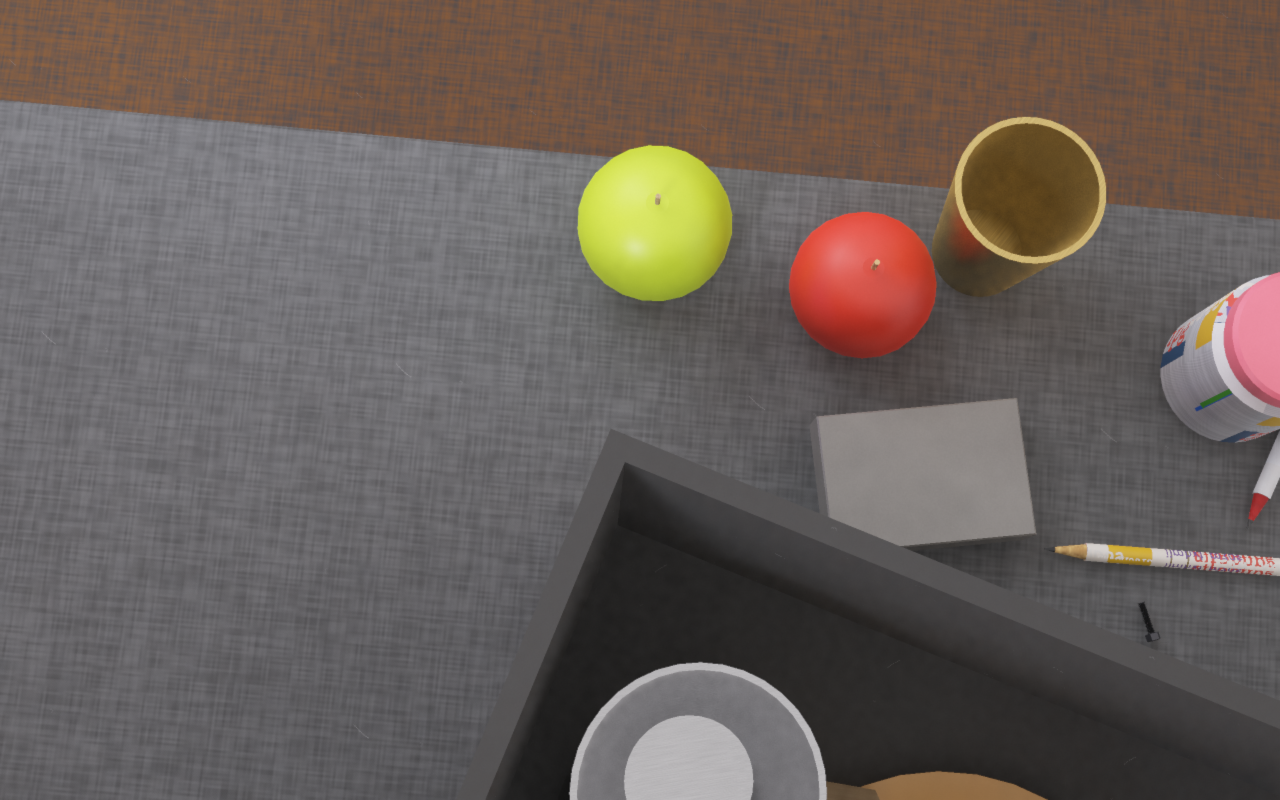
Q: Find the distance between the cup near column 1017, row 205 and the bolt near column 1149, row 626. Give it in centimeters.
A: 22.0cm
Q: i need the depth for the spot at pixel column 997, row 211
Give it in centimeters.
A: 84.8cm
Q: distance from the box near column 926, row 474 to the spot at pixel column 794, row 327, in centimeters?
A: 10.4cm
